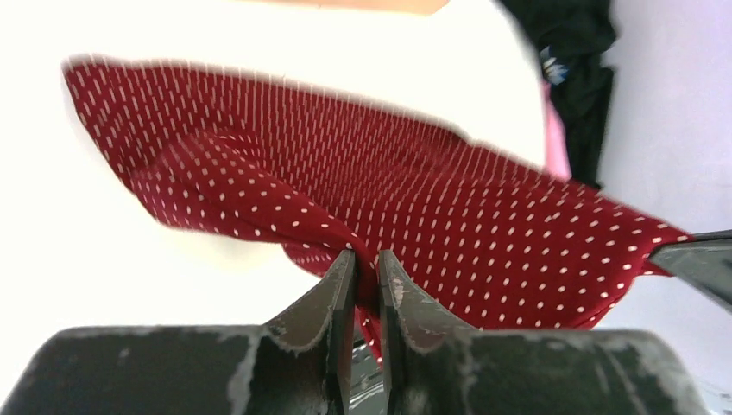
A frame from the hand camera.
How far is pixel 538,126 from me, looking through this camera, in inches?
27.2 inches
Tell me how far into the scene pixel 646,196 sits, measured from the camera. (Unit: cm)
66.9 centimetres
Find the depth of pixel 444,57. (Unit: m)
0.568 metres
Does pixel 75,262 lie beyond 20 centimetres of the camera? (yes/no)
yes
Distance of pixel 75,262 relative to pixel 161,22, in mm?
242 millimetres
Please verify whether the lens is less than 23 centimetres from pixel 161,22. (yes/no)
no
